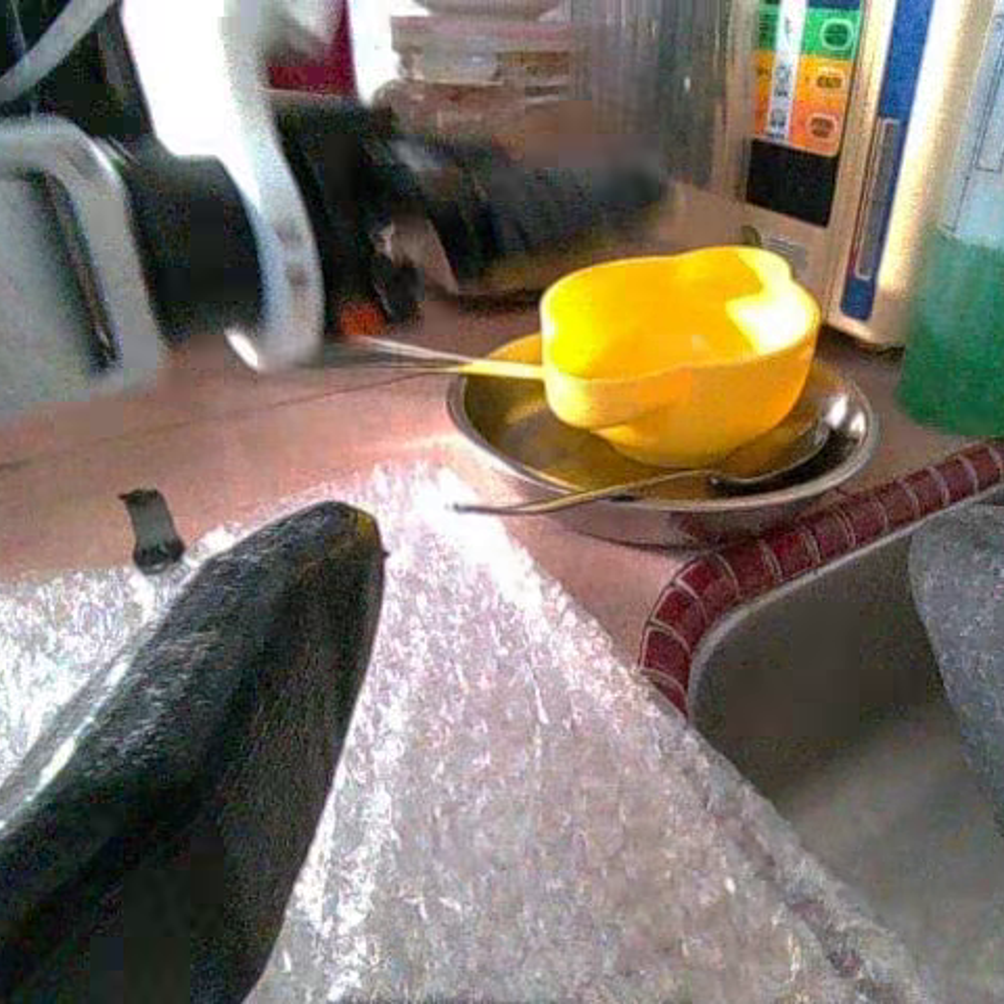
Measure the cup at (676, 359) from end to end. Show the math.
True size ≈ 9.9 cm
Edges: (542, 378), (816, 340)
Apparent size = √((816 − 542)² + (378 − 340)²) = 277 px
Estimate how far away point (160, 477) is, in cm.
32.1
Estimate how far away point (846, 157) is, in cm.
38.1
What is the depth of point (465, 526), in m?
0.270
